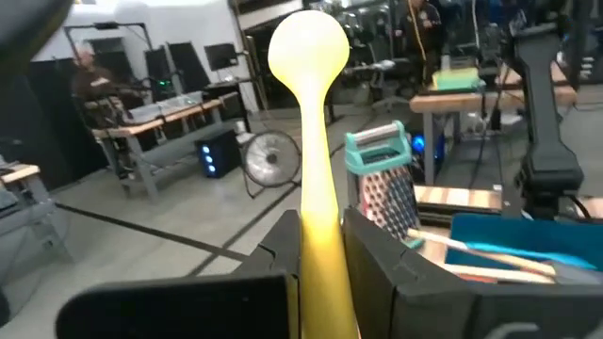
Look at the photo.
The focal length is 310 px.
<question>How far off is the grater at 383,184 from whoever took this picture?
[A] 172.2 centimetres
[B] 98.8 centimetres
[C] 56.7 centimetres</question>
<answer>C</answer>
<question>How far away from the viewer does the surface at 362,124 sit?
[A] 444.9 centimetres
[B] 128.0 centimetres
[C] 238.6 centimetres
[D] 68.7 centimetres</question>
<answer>A</answer>
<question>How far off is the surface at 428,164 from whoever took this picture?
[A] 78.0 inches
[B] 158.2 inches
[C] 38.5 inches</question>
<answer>A</answer>
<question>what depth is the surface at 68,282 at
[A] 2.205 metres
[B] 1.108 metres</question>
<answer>A</answer>
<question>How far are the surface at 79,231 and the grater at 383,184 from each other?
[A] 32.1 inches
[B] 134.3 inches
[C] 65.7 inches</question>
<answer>B</answer>
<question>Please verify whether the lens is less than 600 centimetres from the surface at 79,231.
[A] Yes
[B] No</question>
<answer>A</answer>
